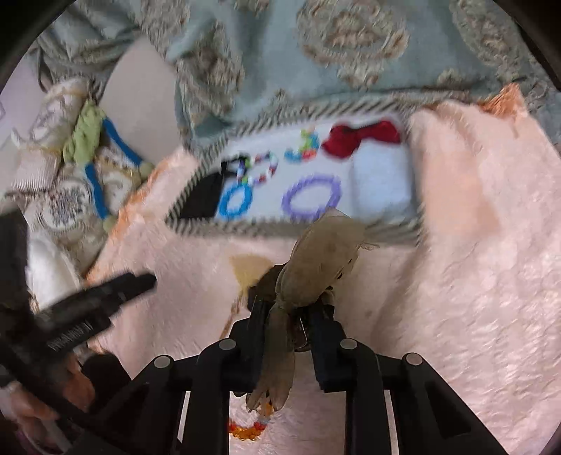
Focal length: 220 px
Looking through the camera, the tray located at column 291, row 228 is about 7.6 inches away.
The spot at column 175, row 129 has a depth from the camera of 22.2 inches.
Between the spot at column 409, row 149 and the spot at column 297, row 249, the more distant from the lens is the spot at column 409, row 149.
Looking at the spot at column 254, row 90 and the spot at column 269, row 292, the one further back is the spot at column 254, row 90.
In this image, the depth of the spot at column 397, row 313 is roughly 5.3 inches.
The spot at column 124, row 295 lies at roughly 5.0 inches from the camera.
